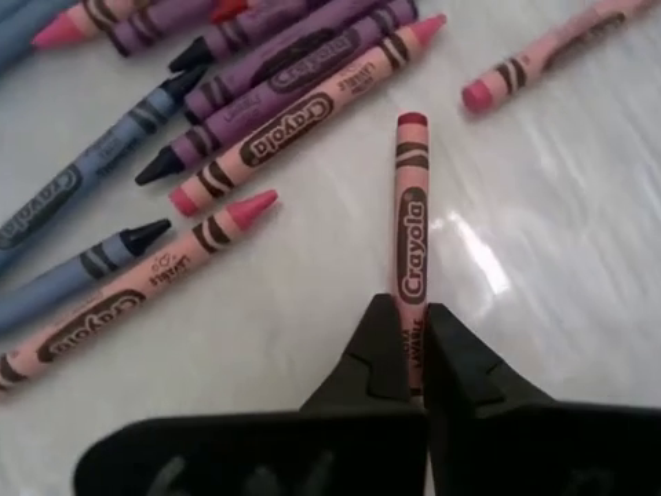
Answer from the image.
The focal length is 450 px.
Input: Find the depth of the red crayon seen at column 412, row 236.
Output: About 10.1 centimeters.
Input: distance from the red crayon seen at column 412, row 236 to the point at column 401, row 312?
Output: The distance is about 1.7 centimeters.
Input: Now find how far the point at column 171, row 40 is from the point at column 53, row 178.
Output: My estimate is 4.9 centimeters.
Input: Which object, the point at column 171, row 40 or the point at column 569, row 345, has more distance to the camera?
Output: It would be the point at column 171, row 40.
